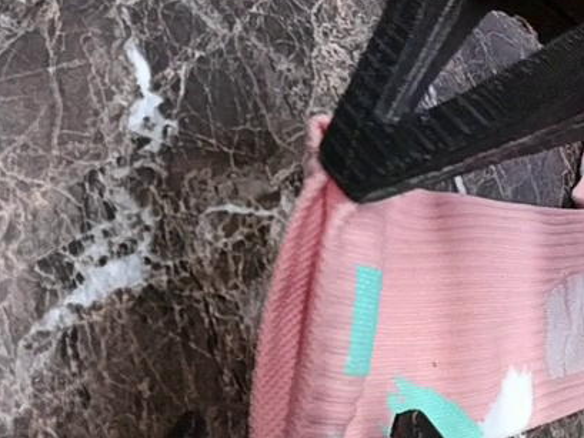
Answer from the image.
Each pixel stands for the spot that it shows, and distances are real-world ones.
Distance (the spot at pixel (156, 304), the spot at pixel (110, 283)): 1.1 centimeters
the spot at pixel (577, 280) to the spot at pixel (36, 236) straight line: 19.5 centimeters
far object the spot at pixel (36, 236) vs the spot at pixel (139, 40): the spot at pixel (139, 40)
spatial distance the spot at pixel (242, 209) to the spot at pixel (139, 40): 5.4 centimeters
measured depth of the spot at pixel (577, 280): 18.1 centimeters
